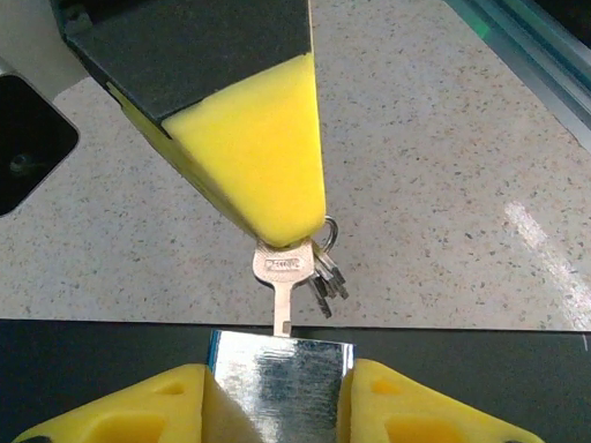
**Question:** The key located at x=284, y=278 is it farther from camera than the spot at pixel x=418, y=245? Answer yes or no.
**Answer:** no

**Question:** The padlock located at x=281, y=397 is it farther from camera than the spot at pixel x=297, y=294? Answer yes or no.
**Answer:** no

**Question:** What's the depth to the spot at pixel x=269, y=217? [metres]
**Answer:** 0.101 m

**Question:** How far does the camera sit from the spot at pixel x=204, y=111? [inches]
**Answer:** 3.7 in

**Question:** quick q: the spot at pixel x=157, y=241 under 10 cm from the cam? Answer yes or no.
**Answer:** no

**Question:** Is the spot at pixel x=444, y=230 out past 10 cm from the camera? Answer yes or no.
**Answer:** yes

